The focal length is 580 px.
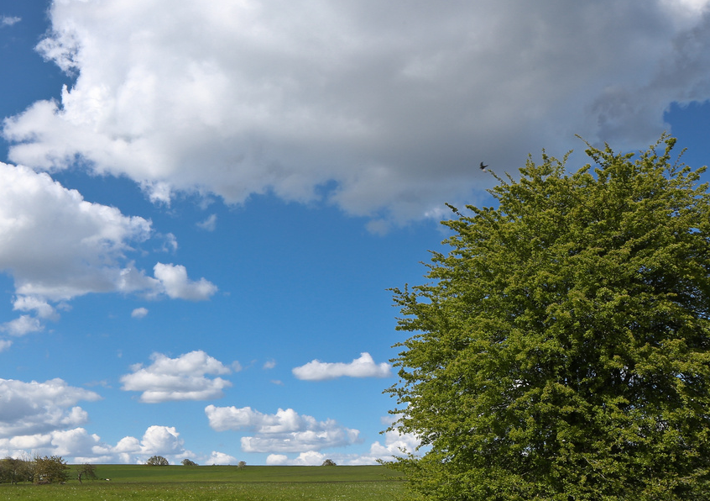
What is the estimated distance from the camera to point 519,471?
17928mm

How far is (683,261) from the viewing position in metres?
17.9

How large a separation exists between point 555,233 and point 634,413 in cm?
536

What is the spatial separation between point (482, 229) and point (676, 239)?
539 cm

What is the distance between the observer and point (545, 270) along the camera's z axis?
17.3 metres

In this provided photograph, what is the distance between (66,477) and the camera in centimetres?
6113

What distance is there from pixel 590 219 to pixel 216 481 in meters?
66.0

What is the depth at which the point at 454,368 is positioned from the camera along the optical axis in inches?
688

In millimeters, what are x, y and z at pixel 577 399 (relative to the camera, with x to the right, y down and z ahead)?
(5952, 4065, 16811)

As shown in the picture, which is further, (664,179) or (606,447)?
(664,179)

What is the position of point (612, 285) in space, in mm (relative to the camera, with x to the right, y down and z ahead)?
(7101, 985, 17479)

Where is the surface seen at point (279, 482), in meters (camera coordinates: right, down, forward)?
(-9.68, 28.92, 71.84)

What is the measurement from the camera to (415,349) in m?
19.8

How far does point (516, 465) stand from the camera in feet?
58.7

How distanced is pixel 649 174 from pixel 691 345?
17.3 ft

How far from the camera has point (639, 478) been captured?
16.8 meters

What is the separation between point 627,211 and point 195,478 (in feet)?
240

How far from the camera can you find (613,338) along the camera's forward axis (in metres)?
17.4

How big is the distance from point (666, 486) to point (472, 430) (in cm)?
509
